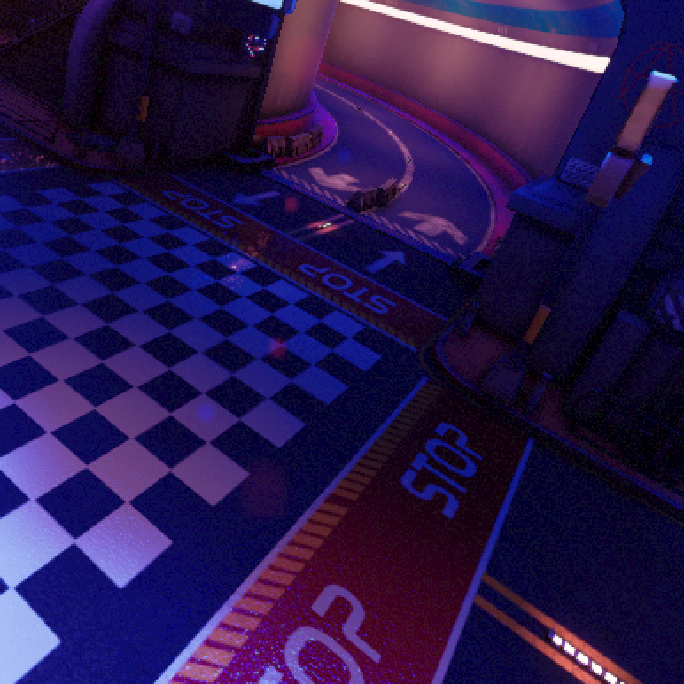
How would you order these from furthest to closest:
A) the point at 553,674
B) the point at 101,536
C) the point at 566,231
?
the point at 566,231
the point at 553,674
the point at 101,536

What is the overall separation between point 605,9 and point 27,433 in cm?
2906

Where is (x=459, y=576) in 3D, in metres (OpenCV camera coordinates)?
(1.75, 3.52, 9.57)

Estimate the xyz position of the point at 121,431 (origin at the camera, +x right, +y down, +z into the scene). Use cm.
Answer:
(-373, 145, 945)

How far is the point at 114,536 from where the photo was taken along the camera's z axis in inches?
313

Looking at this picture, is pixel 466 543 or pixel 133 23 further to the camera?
pixel 133 23

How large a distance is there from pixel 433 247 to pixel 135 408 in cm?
1509

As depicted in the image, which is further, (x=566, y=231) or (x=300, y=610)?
(x=566, y=231)

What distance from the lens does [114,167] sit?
18.4m

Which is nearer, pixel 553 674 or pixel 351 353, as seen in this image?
pixel 553 674

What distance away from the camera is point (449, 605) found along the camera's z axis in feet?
29.8

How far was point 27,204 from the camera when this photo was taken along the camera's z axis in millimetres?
14679

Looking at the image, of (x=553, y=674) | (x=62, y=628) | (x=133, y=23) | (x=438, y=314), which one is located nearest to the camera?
(x=62, y=628)

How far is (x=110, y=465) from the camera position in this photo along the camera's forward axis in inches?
348

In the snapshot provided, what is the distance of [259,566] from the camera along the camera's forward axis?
8.43m

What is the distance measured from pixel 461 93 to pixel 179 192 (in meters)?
35.4

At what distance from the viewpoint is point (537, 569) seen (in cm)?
1028

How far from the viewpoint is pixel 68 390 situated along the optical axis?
975 centimetres

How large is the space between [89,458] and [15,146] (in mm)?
14289

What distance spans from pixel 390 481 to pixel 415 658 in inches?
120

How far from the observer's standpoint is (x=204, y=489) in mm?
9122

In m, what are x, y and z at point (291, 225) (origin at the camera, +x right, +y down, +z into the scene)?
(-1.83, -4.16, 19.51)

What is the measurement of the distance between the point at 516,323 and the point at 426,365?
3.76 meters
